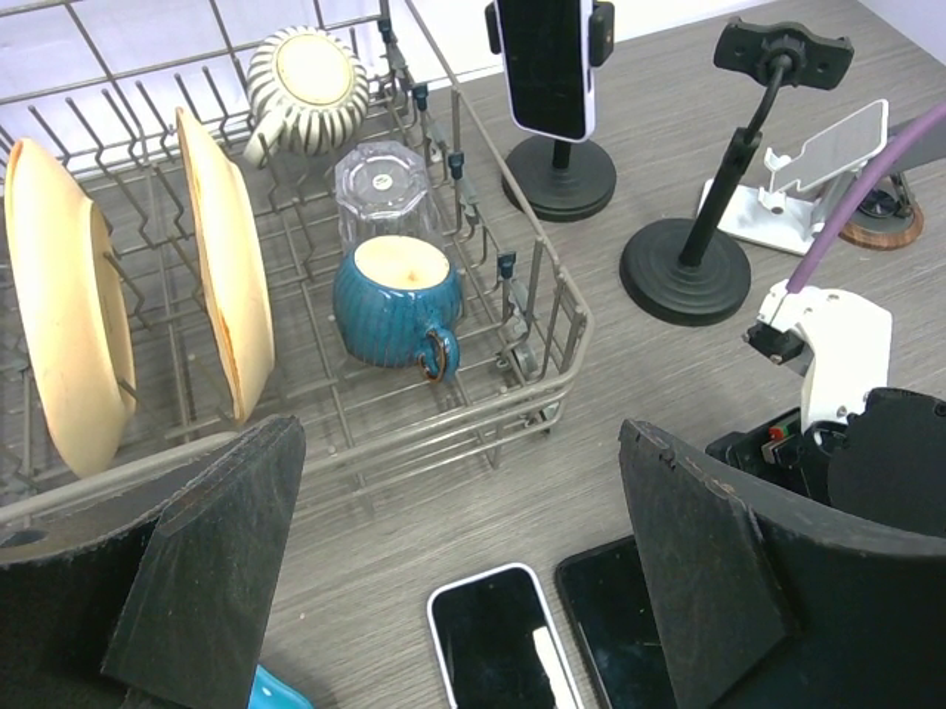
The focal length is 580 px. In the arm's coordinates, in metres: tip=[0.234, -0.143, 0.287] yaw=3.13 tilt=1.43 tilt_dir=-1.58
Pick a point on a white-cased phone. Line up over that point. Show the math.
White-cased phone: pixel (497, 635)
Going straight down, the gripper lands at: (474, 599)
Offset right in the picture ≈ 0.014 m
Offset up in the picture ≈ -0.022 m
Picture right, in the arm's axes = (cos(yaw), sin(yaw)) = (cos(3.13), sin(3.13)) = (-1.000, 0.012)
Picture up, in the arm's axes = (-sin(yaw), cos(yaw)) = (-0.012, -1.000)
Move = offset right × picture right + offset up × picture up = 0.014 × (-1.000, 0.012) + (-0.022) × (-0.012, -1.000) = (-0.014, 0.022) m
Goal = tip + move = (0.234, -0.143) + (-0.014, 0.022) = (0.220, -0.121) m
Distance to move = √((-0.014)² + 0.022²) = 0.026 m
Lined up before the move (within 0.02 m)? 0.026 ≥ 0.02, so no
